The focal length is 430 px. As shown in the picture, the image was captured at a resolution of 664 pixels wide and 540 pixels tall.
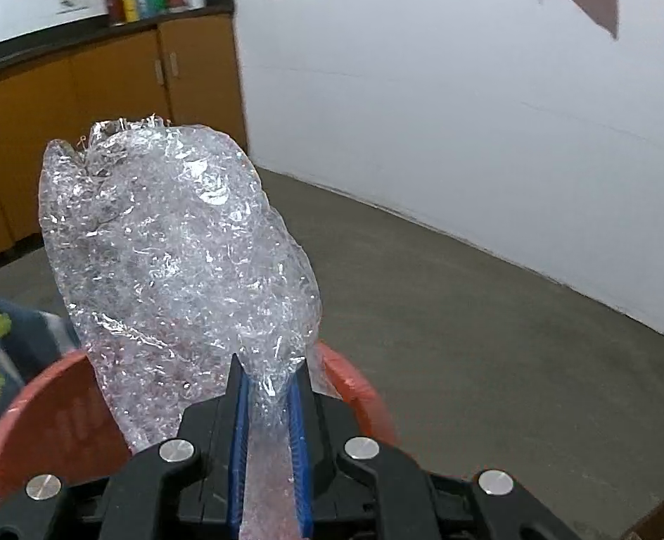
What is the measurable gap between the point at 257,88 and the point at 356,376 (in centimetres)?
174.5

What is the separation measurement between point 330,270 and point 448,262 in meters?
0.365

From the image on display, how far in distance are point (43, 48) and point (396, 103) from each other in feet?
4.161

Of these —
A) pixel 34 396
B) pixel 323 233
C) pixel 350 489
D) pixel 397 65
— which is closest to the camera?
pixel 350 489

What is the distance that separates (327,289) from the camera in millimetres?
1223

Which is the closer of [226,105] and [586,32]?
[586,32]

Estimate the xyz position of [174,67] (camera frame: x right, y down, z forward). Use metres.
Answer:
(-0.631, -0.838, 1.566)

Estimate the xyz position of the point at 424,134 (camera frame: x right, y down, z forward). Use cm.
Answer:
(30.2, -42.4, 131.5)

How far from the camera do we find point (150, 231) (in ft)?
0.395

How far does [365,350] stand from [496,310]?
38.8cm

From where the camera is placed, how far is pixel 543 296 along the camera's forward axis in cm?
114.6

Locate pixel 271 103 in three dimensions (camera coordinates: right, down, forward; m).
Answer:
(-0.245, -0.713, 1.756)

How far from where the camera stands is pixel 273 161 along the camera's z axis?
6.322ft

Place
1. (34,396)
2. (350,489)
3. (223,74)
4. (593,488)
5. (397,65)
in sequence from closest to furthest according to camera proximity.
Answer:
(350,489), (34,396), (593,488), (397,65), (223,74)

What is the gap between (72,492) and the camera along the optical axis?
6.0 centimetres

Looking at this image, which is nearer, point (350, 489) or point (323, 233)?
point (350, 489)

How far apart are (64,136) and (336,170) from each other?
3.520 ft

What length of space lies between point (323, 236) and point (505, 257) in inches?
23.92

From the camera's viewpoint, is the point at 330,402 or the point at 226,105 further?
the point at 226,105

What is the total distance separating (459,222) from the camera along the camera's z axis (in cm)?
136.9

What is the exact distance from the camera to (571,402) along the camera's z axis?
2.745ft

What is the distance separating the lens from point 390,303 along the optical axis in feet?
3.794

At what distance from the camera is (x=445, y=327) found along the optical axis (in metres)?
1.073
